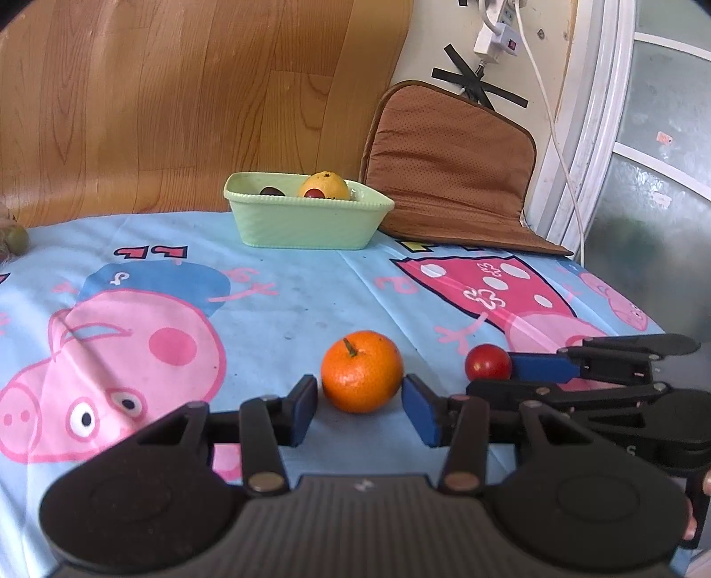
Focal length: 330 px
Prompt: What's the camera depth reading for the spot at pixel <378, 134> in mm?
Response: 450 mm.

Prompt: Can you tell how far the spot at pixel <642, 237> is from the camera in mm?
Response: 442 mm.

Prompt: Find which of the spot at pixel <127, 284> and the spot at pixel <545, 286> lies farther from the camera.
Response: The spot at pixel <545, 286>.

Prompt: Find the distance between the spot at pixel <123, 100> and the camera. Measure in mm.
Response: 282 mm.

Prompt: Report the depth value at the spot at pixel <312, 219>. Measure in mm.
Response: 295 mm.

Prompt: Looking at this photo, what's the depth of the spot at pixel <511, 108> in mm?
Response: 505 mm.

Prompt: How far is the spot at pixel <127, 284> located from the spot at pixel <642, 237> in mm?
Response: 746 mm.

